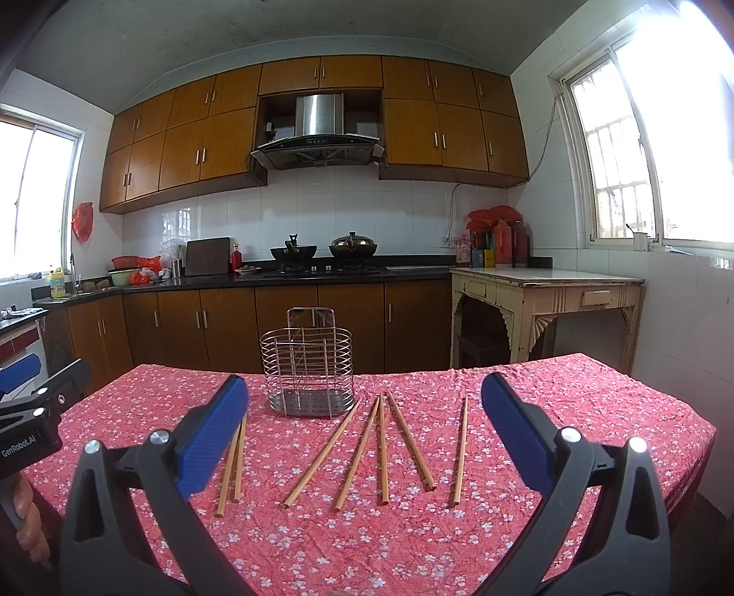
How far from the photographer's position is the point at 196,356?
1.571 meters

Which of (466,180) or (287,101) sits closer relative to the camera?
(287,101)

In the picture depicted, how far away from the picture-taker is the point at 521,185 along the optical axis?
1872 mm

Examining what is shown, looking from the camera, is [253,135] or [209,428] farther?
[253,135]

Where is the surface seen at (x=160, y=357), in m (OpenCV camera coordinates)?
(-1.440, 0.413, 1.558)

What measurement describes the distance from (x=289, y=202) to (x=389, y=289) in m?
1.079

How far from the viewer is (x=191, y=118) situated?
1502 millimetres

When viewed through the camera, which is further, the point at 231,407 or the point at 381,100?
the point at 381,100

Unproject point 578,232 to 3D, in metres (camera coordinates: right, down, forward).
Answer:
(1.285, -0.402, 1.321)

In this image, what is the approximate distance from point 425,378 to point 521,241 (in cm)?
168.7

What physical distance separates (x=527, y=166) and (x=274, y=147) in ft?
5.948

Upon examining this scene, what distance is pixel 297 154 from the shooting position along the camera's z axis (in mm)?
1679

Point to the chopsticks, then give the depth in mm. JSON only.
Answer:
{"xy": [382, 449], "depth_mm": 335}

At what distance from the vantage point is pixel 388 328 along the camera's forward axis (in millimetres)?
1617

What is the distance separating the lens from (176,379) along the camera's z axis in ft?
1.677

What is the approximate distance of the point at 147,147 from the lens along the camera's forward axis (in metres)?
1.500

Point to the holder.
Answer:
(307, 363)

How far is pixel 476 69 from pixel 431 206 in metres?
1.284

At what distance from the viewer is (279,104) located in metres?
1.690
